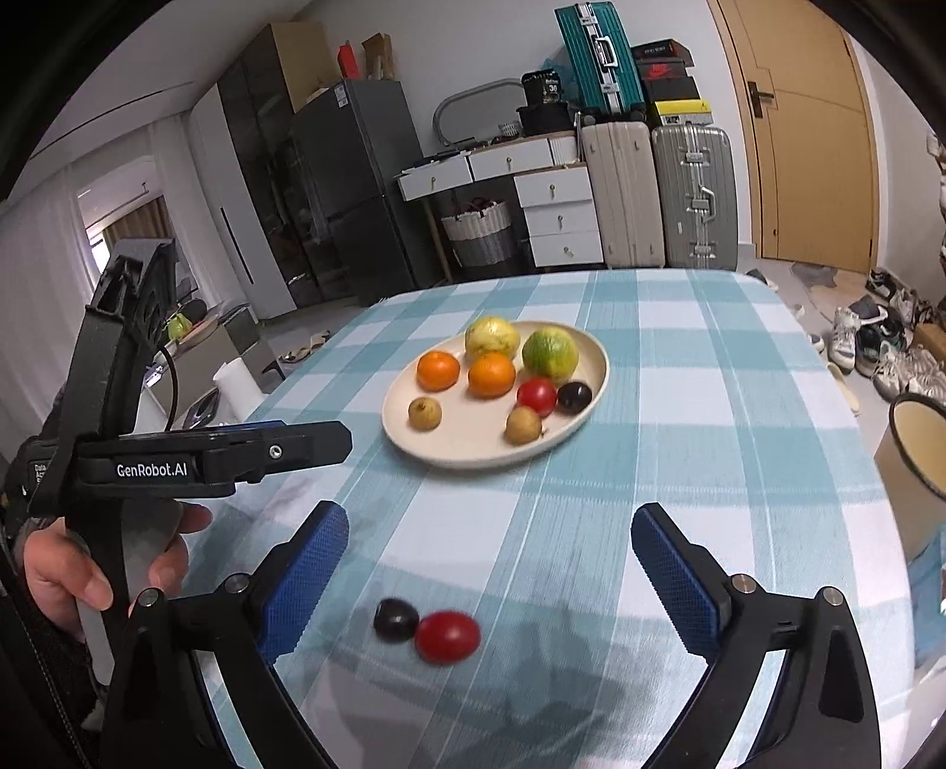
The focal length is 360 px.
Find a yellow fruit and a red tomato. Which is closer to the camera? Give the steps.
Yellow fruit: at (491, 335), depth ≈ 33.1 cm
Red tomato: at (537, 393), depth ≈ 26.9 cm
Comparison: 26.9 < 33.1
Closer: red tomato
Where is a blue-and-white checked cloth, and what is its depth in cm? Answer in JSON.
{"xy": [721, 417], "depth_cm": 23.5}
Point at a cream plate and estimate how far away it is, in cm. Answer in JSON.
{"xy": [467, 439], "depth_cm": 28.6}
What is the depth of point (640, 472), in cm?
22.2
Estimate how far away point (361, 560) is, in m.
0.220
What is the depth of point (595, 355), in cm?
30.2
